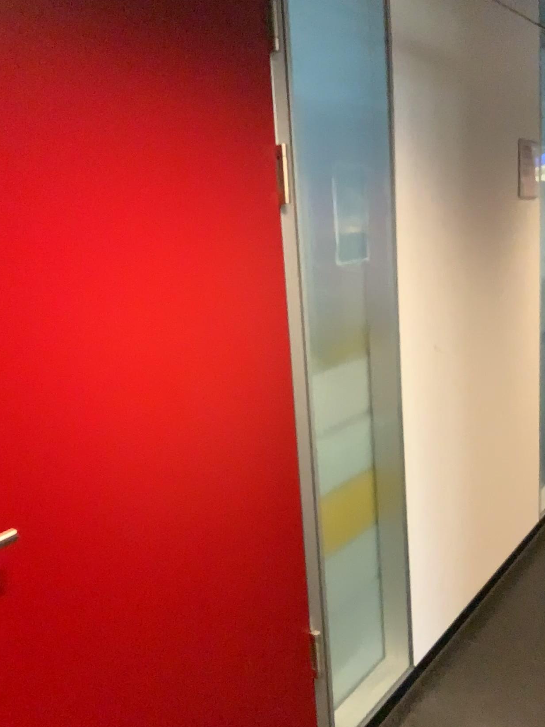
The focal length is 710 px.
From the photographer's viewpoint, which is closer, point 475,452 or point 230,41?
point 230,41

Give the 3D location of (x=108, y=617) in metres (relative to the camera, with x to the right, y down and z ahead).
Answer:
(-0.28, 0.43, 1.22)

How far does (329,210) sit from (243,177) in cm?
60

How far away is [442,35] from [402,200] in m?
0.58

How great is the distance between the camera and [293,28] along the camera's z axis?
169 centimetres

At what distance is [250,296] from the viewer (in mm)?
1481

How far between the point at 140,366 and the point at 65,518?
11.2 inches

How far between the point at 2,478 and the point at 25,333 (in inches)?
8.5

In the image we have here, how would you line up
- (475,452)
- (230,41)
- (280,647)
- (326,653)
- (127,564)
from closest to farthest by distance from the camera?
(127,564)
(230,41)
(280,647)
(326,653)
(475,452)

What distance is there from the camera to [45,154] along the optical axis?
3.51 feet

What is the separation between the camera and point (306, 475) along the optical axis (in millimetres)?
1693

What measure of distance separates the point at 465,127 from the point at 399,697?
5.97 ft

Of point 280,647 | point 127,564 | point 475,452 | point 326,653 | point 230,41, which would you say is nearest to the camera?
point 127,564

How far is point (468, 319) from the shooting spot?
7.96 feet

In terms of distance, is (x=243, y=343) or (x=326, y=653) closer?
(x=243, y=343)

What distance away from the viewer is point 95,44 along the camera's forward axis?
1125 millimetres

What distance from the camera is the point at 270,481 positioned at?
158 cm

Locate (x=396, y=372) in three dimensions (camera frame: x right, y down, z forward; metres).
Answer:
(0.35, 0.03, 2.02)

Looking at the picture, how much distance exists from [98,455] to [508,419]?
205cm

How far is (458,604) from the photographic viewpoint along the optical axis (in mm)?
2499

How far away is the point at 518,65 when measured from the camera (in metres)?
2.67

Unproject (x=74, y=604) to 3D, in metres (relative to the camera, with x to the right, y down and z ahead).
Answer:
(-0.32, 0.39, 1.16)
